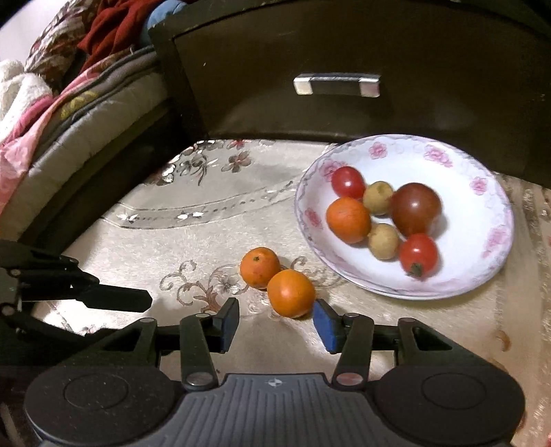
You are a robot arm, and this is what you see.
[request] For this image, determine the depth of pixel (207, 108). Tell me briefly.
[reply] Its depth is about 0.339m.
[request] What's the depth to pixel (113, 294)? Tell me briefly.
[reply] The camera is 0.146m from pixel (113, 294).
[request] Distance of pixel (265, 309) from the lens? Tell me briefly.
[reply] I'd estimate 0.185m.
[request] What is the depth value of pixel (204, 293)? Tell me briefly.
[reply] Around 0.206m.
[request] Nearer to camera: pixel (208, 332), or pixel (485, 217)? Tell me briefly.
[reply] Looks like pixel (208, 332).
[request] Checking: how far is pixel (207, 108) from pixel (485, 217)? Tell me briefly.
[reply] 0.378m or so.
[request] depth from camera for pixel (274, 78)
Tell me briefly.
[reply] Its depth is about 0.259m.
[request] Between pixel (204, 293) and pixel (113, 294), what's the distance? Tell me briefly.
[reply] I'd say 0.079m.
